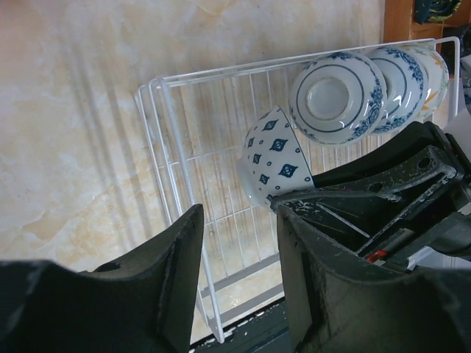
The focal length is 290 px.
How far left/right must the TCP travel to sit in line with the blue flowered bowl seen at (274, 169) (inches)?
Right 1.0 in
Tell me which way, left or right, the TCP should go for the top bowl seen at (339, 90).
Right
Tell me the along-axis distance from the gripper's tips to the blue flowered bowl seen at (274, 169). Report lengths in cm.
About 7.2 cm
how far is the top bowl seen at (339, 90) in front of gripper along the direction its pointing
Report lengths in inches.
About 7.5 in
